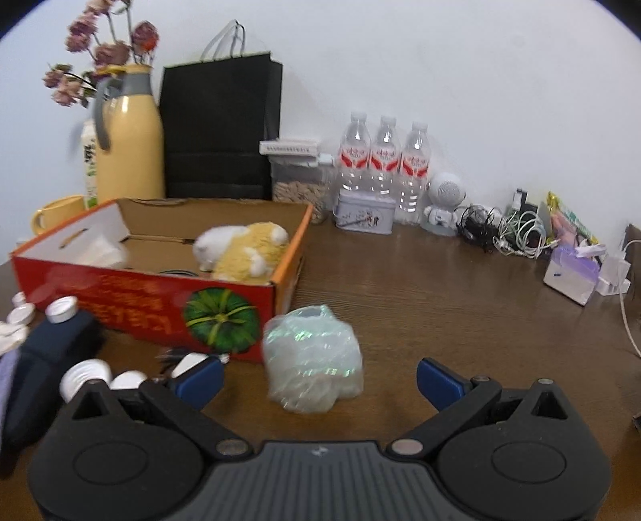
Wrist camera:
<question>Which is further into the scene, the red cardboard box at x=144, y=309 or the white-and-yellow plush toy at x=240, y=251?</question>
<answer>the white-and-yellow plush toy</answer>
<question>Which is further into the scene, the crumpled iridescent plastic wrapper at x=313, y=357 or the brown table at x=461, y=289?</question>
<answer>the brown table</answer>
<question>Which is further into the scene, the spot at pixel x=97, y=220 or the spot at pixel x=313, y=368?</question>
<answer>the spot at pixel x=97, y=220</answer>
